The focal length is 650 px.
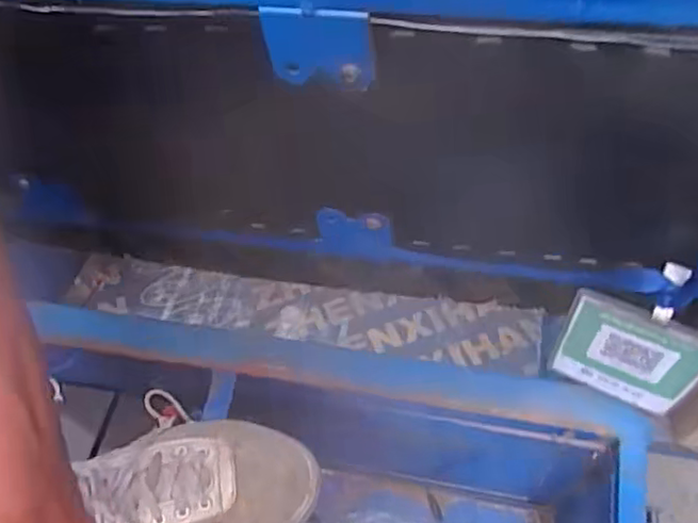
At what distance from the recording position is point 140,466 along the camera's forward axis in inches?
19.05

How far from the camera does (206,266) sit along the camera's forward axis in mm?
588

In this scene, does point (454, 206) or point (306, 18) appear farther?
point (454, 206)

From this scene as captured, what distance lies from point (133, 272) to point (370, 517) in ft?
1.305

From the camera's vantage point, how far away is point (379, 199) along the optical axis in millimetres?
400

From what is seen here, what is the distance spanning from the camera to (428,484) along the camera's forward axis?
0.734 m

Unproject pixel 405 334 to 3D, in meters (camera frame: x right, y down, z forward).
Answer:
(0.061, 0.080, 0.697)

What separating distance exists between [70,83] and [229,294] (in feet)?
1.275

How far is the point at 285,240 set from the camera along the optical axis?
45.6cm

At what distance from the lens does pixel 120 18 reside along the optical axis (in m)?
0.304

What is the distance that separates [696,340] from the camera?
38.6cm

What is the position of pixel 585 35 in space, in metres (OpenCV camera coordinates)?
(0.095, -0.090, 0.266)

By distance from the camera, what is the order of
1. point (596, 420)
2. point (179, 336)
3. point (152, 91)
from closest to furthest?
point (152, 91) → point (596, 420) → point (179, 336)

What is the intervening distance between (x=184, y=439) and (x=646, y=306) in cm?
34.6

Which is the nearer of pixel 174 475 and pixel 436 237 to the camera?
pixel 436 237

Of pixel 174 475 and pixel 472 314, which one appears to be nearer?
pixel 174 475

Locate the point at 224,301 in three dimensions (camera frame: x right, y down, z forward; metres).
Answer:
(-0.143, 0.047, 0.742)

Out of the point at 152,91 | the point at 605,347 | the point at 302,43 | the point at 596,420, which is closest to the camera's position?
the point at 302,43

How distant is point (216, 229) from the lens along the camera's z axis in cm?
46.0

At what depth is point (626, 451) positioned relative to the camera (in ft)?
1.617

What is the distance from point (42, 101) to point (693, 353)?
421 mm

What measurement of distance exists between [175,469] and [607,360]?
12.90 inches

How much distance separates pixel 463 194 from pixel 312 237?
0.113 m
